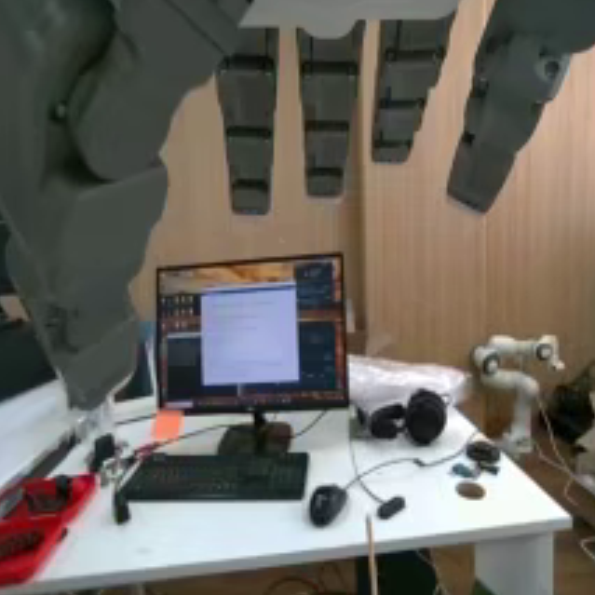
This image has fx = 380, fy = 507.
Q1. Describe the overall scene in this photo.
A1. A white desk stands in front of a wood-paneled wall, with a computer screen, keyboard, mouse and headphones on it. Dark robotic fingers hang down from the top of the view, and a white robot arm is visible on the right. A red container with dark items in it sits at the left edge of the desk.

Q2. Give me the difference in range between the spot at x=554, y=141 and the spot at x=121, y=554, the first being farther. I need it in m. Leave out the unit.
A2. 1.86

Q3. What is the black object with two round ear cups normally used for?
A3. Listening to audio

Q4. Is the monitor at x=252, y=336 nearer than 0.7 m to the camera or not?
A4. no

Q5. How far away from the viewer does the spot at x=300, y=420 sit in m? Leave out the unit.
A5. 1.18

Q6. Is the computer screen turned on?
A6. Yes, the screen is lit and showing windows.

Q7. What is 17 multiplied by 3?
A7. 51

